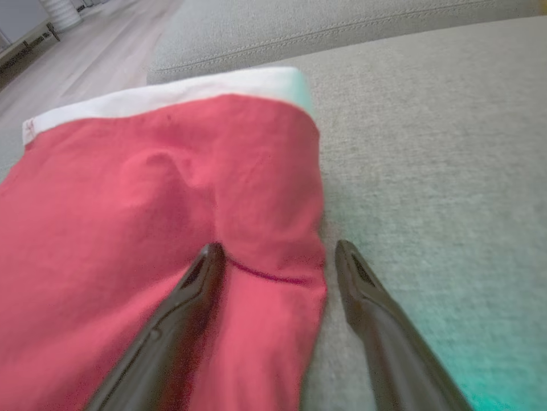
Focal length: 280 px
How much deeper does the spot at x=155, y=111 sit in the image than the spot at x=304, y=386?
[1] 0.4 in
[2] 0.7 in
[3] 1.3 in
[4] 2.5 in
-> 3
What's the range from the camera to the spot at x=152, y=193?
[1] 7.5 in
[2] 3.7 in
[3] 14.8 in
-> 2
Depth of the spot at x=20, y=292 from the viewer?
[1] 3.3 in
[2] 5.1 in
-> 1
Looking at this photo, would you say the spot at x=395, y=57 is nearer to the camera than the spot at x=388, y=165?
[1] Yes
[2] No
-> 2
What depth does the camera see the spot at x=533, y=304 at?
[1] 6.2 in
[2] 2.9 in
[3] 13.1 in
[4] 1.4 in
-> 2
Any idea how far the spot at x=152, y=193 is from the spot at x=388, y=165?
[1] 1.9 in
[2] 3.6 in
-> 2
